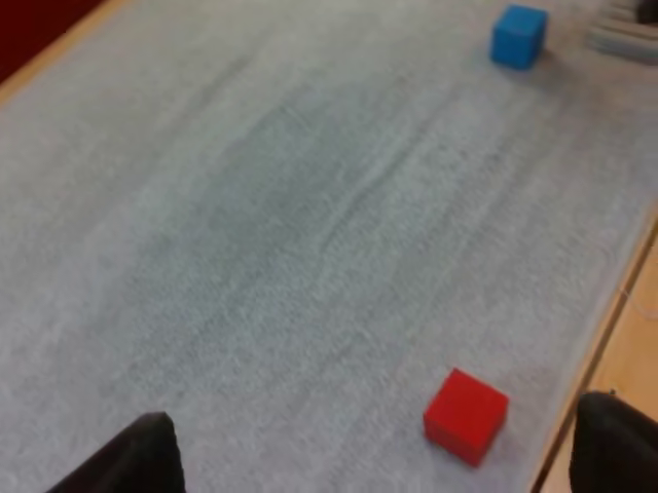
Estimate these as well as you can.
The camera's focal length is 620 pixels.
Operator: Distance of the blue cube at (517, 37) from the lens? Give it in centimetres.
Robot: It's 58.8 cm away.
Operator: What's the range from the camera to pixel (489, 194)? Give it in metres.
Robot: 0.527 m, roughly.
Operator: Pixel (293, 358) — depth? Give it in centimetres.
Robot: Estimated at 46.5 cm.
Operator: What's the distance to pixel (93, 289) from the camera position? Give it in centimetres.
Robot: That's 53.1 cm.
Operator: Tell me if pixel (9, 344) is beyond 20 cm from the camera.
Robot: yes
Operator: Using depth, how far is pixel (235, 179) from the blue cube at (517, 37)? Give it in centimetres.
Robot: Just about 29.4 cm.
